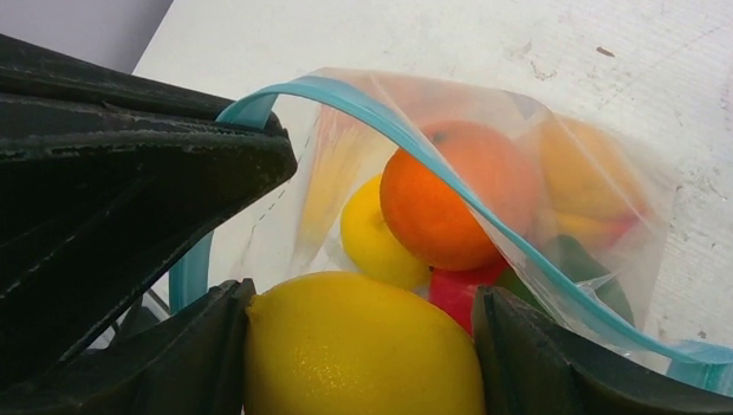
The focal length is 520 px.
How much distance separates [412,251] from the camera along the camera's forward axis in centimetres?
25.1

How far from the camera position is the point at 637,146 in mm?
317

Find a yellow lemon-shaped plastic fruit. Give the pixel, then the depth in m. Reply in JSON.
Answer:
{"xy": [362, 403], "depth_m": 0.110}

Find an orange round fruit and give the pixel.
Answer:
[445,202]

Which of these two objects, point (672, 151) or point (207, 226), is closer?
point (207, 226)

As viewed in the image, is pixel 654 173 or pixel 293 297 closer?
pixel 293 297

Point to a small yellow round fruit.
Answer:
(375, 239)

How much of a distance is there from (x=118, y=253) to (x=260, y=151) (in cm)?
3.8

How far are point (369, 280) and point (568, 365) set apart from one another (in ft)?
0.206

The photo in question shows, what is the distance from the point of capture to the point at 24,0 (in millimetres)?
442

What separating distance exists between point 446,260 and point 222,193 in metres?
0.143

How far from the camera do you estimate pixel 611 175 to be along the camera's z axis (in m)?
0.318

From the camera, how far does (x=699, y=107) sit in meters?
0.307

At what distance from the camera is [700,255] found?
291 mm

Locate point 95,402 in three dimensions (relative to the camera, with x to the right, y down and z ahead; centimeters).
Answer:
(-3.4, 2.4, 6.3)

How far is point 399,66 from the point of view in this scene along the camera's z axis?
1.307 ft

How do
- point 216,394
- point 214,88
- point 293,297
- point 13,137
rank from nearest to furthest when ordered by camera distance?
point 13,137 < point 216,394 < point 293,297 < point 214,88

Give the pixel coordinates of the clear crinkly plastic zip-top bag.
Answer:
[633, 213]

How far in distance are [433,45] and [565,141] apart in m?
0.125

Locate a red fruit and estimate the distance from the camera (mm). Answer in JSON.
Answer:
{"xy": [458, 290], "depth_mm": 251}

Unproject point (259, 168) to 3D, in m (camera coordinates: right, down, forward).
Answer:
(-0.025, -0.009, 0.119)

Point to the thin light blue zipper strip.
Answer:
(375,112)

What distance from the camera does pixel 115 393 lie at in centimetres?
6.9
